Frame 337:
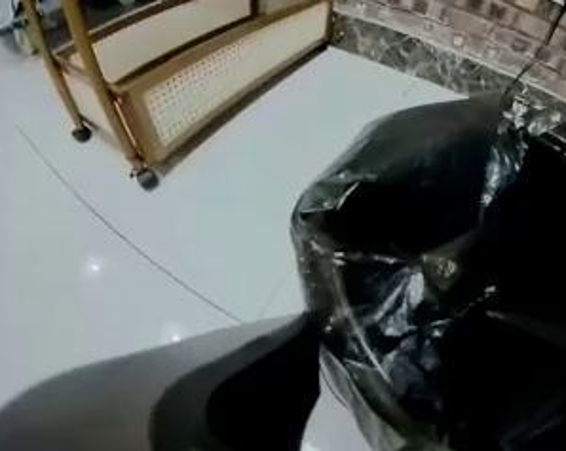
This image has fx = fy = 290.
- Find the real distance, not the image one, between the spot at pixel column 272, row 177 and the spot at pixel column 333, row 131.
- 17.7cm
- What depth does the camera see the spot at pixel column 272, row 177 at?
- 53.4cm
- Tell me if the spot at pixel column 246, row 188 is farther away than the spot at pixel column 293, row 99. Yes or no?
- no
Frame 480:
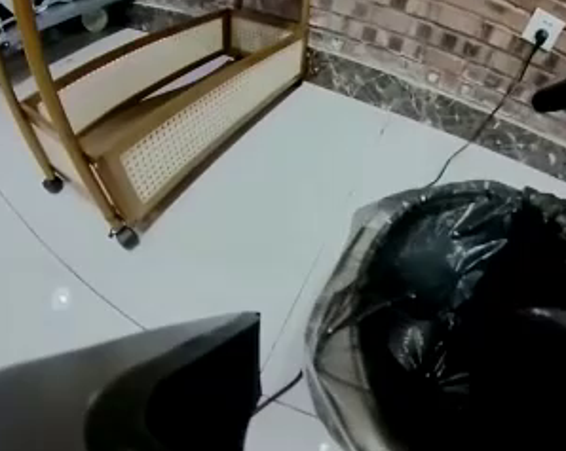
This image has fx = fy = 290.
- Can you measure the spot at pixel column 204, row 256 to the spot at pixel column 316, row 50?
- 66.6cm
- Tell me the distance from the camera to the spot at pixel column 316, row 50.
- 77.2cm
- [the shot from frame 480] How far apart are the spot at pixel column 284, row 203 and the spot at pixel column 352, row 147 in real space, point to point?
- 24.8cm
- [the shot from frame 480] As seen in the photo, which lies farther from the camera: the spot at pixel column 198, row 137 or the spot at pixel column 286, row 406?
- the spot at pixel column 198, row 137
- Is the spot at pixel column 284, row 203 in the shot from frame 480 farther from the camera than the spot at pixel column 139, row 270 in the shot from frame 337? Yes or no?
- yes
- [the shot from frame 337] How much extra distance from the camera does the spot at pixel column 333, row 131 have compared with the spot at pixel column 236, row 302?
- 17.0cm
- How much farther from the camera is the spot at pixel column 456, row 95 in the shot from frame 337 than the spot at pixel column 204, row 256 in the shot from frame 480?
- 15.2cm
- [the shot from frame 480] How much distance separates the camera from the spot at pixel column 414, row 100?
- 72.2cm
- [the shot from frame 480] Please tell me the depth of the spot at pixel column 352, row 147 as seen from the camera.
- 68.2cm
